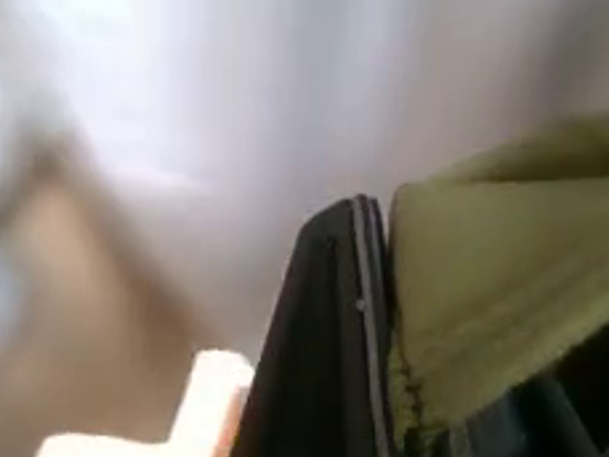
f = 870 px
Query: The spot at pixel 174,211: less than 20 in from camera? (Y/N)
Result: Y
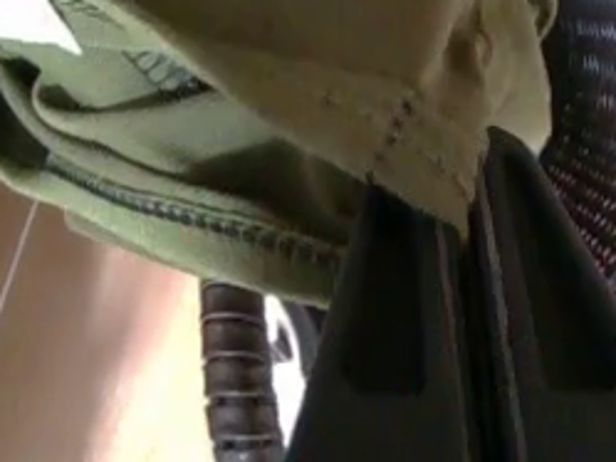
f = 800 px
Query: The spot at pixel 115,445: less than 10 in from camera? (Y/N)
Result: N
